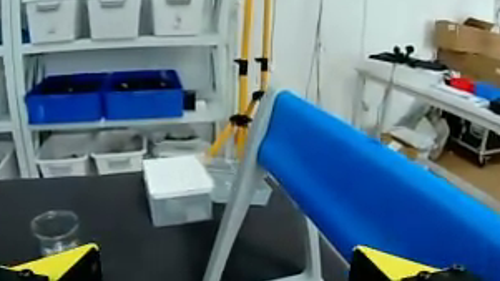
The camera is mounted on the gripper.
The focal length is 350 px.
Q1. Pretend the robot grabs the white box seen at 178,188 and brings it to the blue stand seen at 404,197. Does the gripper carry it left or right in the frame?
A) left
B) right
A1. B) right

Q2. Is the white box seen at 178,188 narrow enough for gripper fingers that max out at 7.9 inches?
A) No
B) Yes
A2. B) Yes

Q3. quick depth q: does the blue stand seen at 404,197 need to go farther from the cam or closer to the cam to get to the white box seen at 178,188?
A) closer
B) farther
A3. B) farther

